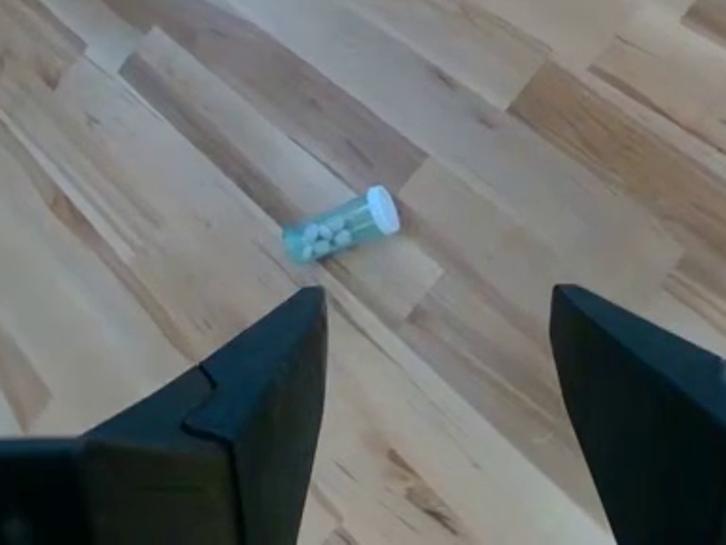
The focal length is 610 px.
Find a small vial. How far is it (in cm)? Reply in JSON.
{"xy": [339, 228], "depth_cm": 33.9}
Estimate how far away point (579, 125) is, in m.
0.323
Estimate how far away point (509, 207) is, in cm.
32.5
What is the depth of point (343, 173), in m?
0.359
